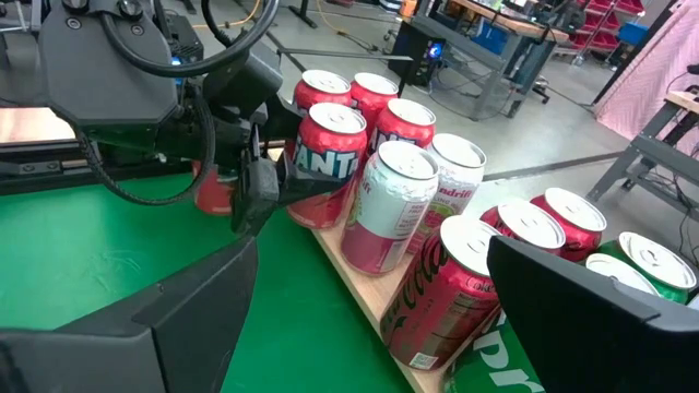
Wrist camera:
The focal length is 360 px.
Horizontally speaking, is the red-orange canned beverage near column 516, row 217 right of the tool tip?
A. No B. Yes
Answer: B
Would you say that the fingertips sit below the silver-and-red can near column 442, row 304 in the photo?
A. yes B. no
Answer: B
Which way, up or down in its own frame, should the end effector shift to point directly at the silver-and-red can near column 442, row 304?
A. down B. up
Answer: A
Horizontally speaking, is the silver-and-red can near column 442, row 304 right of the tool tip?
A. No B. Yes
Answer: B
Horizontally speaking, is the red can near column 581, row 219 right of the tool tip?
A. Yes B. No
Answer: A
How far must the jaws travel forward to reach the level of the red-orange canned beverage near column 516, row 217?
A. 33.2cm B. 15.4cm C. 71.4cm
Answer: B
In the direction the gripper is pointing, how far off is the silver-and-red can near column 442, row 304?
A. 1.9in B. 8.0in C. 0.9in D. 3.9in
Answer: D
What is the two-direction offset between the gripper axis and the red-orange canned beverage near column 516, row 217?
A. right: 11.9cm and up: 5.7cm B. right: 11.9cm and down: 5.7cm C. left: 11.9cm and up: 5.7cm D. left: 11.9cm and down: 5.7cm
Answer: B
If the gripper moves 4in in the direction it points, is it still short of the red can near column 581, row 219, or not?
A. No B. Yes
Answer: B
